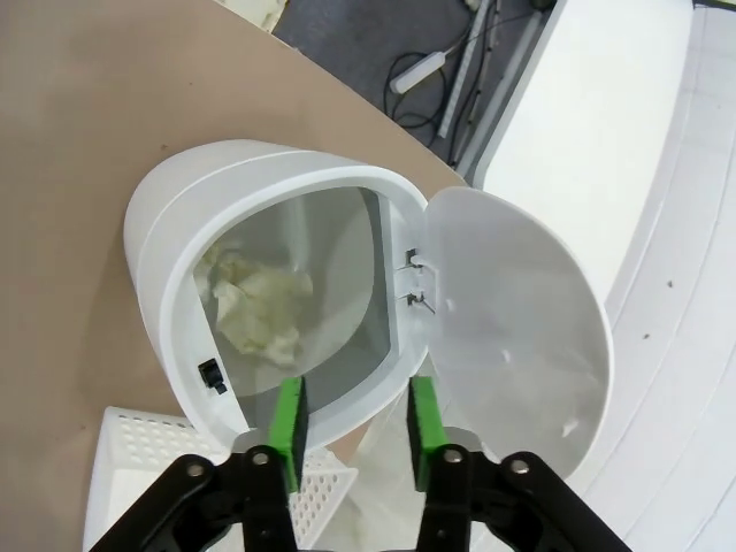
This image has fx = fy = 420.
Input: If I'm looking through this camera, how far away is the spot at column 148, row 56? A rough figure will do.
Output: Roughly 20 cm
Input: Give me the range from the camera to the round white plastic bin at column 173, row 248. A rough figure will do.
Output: Roughly 13 cm
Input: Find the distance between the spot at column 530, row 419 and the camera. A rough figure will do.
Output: Roughly 13 cm
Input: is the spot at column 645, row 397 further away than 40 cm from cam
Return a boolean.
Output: True
